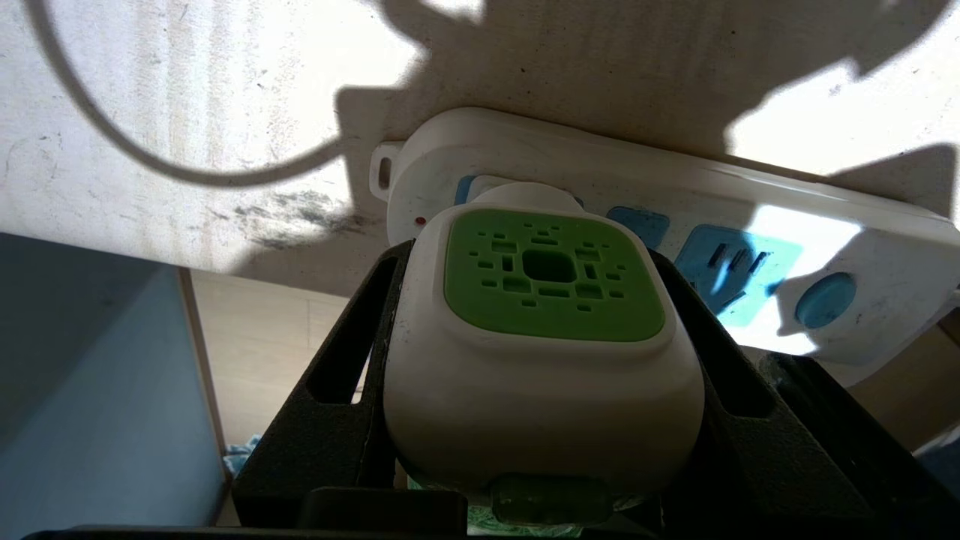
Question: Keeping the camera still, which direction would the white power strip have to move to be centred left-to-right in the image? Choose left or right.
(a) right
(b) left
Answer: (b)

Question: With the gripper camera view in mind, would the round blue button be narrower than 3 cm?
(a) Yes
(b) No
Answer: (a)

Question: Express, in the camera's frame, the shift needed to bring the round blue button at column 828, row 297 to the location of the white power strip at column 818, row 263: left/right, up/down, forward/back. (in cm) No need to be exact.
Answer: Left 1 cm, up 1 cm, back 1 cm.

